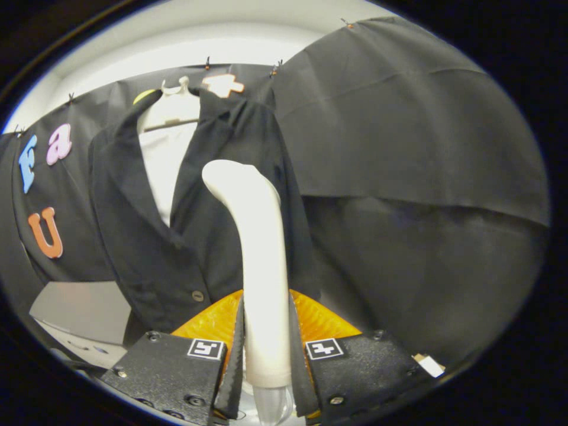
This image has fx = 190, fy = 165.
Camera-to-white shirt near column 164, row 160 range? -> 27.6 centimetres
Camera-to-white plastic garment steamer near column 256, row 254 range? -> 11.8 centimetres
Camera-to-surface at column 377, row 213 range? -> 50.4 centimetres
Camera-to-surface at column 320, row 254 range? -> 80.6 centimetres
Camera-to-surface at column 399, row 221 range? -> 44.8 centimetres
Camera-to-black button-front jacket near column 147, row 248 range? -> 27.0 centimetres
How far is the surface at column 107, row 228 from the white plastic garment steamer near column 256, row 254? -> 32.7 centimetres
